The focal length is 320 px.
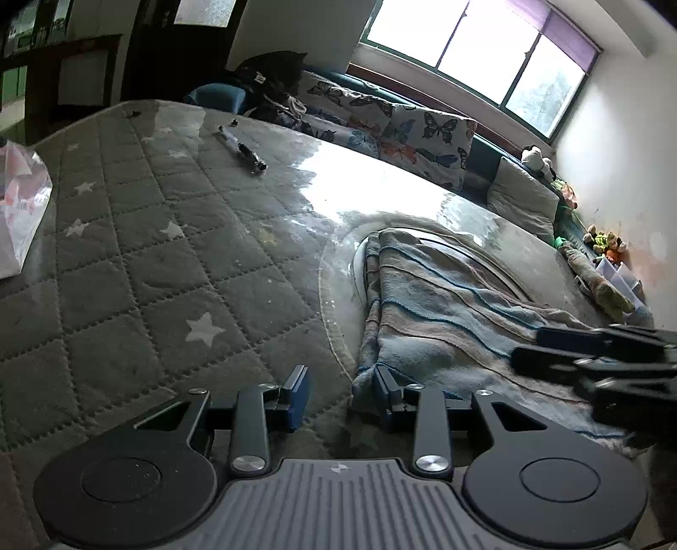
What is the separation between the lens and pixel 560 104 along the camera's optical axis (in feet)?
6.695

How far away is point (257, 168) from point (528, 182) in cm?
205.3

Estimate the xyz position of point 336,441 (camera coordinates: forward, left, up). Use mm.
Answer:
(162, 3, -80)

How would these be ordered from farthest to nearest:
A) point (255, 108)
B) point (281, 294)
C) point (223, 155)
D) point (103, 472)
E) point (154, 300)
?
point (255, 108) > point (223, 155) > point (281, 294) > point (154, 300) > point (103, 472)

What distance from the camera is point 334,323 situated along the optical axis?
22.5 centimetres

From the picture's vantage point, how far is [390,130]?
1617 mm

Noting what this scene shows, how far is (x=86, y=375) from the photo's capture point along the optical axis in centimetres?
12.8

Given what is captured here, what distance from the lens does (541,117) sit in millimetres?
2179

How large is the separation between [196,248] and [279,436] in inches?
6.12

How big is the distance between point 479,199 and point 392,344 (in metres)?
1.990

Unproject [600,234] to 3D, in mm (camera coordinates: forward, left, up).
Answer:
(1663, -1857, 447)

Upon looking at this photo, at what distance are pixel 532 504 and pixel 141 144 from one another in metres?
0.459

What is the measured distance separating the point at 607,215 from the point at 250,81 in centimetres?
247.2

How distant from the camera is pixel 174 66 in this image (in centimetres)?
157.3

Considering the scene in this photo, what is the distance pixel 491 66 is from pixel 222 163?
112.67 inches

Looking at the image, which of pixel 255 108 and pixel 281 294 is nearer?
pixel 281 294

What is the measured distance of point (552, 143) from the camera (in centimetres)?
228.6

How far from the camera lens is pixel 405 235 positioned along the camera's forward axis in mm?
303

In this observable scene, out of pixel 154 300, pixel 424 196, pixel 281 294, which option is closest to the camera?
pixel 154 300

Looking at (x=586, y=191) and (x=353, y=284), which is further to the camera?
(x=586, y=191)

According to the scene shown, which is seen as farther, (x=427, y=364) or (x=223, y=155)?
(x=223, y=155)

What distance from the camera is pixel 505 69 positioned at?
1953 mm

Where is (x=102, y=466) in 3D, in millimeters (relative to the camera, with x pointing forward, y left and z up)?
(45, 51, -36)
